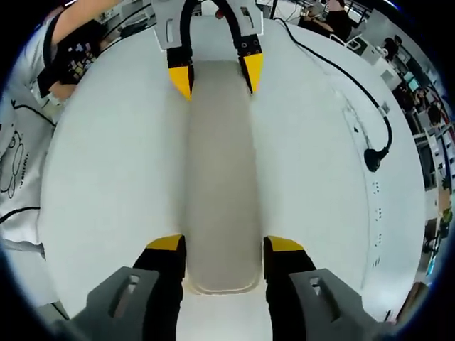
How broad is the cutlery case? 0.050 m
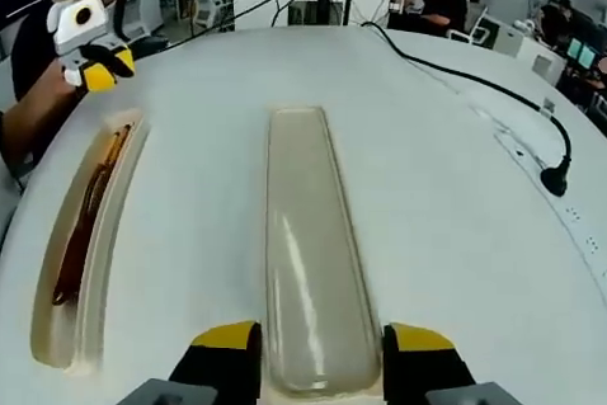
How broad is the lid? 0.051 m
